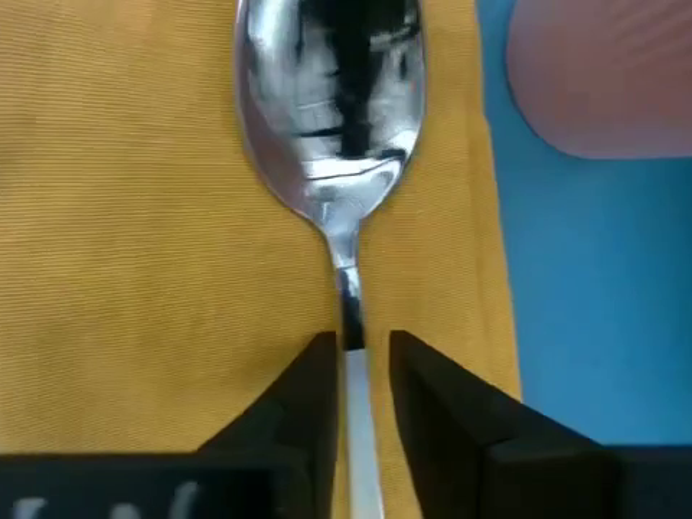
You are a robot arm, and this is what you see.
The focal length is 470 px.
What depth would a depth sensor at the camera report for the yellow napkin at x=111, y=216?
Options: 15 centimeters | 22 centimeters | 9 centimeters | 6 centimeters
Answer: 9 centimeters
How far away does the metal spoon at x=336, y=100 sit from the point where this was shot?
Options: 10 centimeters | 18 centimeters | 6 centimeters | 32 centimeters
Answer: 10 centimeters
Of pixel x=457, y=356 and pixel x=9, y=440, is the latter farther from the camera?
Options: No | Yes
Answer: No
Is pixel x=379, y=343 nearer the camera than pixel x=49, y=120 is?
Options: Yes | No
Answer: No
